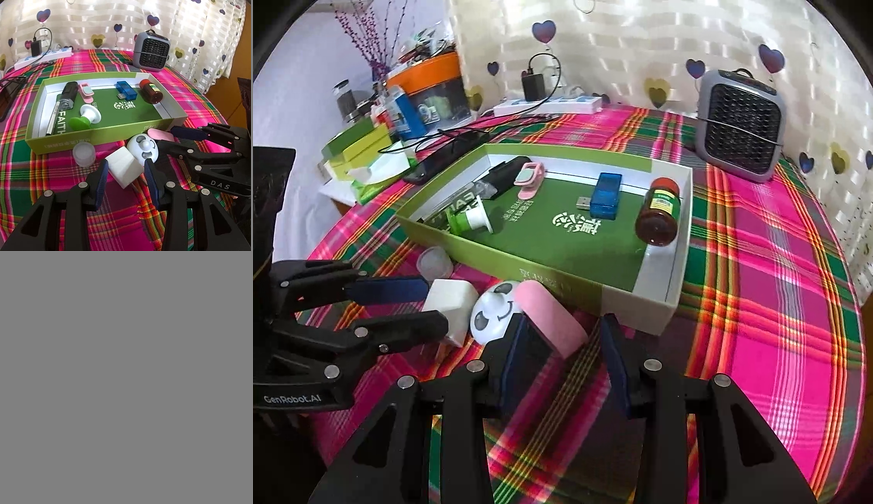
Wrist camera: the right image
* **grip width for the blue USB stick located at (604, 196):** 2.3 cm
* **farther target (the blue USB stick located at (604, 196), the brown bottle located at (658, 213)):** the blue USB stick
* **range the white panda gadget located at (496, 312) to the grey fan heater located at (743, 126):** 31.0 cm
